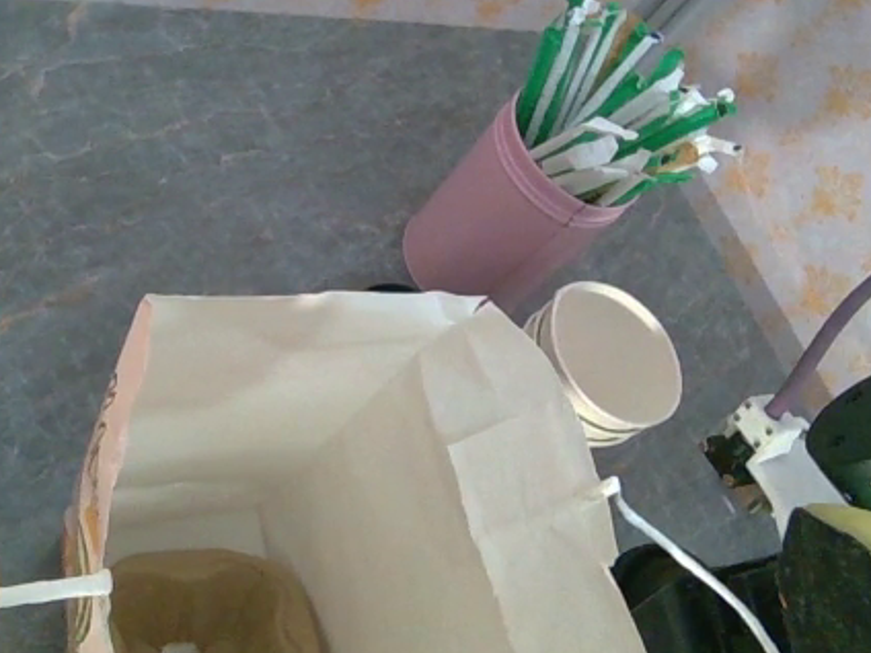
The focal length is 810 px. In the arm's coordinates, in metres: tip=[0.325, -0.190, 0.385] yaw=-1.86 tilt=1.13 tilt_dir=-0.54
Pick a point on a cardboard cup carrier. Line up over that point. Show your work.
Cardboard cup carrier: pixel (204, 651)
Spot straight below the gripper: below the image
Offset right in the image ~ 0.075 m
Offset up in the image ~ 0.045 m
Image right, in the arm's axes = (cos(yaw), sin(yaw)) = (cos(-1.86), sin(-1.86)) = (-0.285, -0.958)
Image up, in the arm's axes = (-sin(yaw), cos(yaw)) = (0.958, -0.285)
Move = offset right * image right + offset up * image up = 0.075 * (-0.285, -0.958) + 0.045 * (0.958, -0.285) = (0.022, -0.085) m
Goal = tip + move = (0.325, -0.190) + (0.022, -0.085) = (0.347, -0.275) m
Length of the move = sqrt(0.022**2 + (-0.085)**2) = 0.088 m
Lined up to begin with (within 0.02 m)? 0.088 >= 0.02, so no
